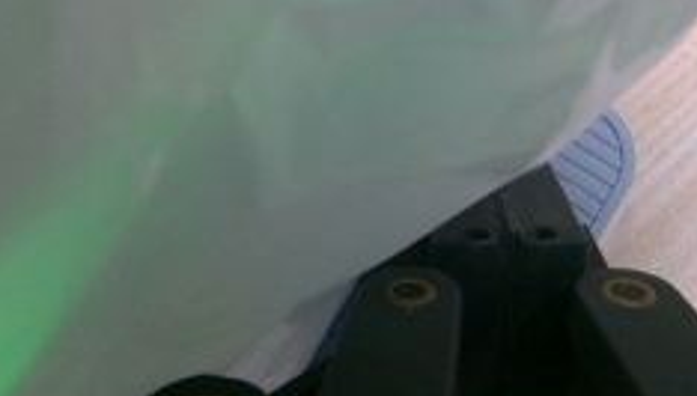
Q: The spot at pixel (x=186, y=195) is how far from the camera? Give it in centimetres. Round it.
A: Approximately 13 centimetres.
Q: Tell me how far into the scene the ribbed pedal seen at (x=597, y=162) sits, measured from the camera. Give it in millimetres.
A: Estimated at 113 millimetres.
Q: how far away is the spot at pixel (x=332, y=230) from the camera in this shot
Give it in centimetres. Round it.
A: That's 12 centimetres.
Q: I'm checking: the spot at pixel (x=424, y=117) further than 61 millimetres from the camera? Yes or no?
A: yes
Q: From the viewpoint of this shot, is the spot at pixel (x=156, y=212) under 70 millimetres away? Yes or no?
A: no
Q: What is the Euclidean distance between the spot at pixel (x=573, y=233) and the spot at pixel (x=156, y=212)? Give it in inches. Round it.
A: Approximately 3 inches.
